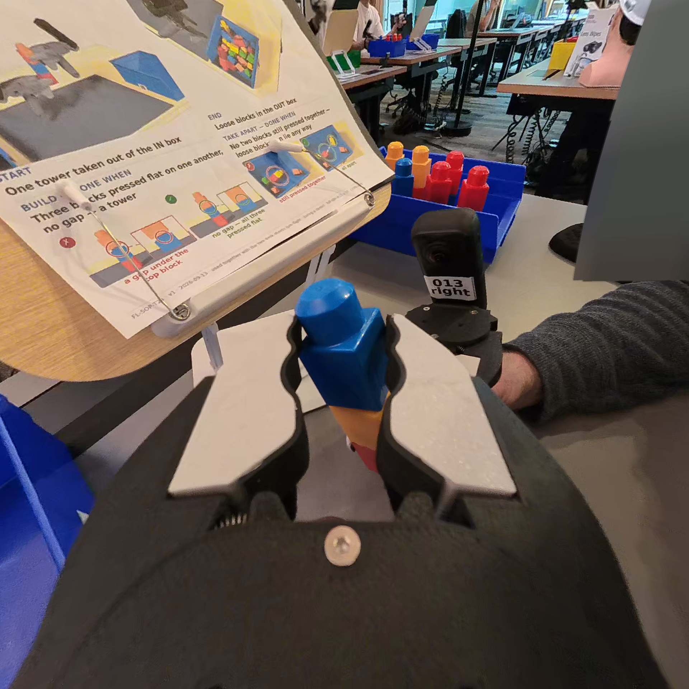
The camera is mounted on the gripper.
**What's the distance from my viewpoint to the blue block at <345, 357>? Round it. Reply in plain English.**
Estimated at 12 centimetres.

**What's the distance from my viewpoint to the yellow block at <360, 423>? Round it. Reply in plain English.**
Estimated at 15 centimetres.

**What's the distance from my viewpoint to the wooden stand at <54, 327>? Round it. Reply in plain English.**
Estimated at 16 centimetres.

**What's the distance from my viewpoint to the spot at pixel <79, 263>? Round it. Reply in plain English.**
Estimated at 16 centimetres.

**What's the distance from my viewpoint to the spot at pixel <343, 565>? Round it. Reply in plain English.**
Estimated at 5 centimetres.

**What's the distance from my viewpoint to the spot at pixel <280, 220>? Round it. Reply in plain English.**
Estimated at 22 centimetres.

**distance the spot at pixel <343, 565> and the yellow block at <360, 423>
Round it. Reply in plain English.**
Approximately 10 centimetres.

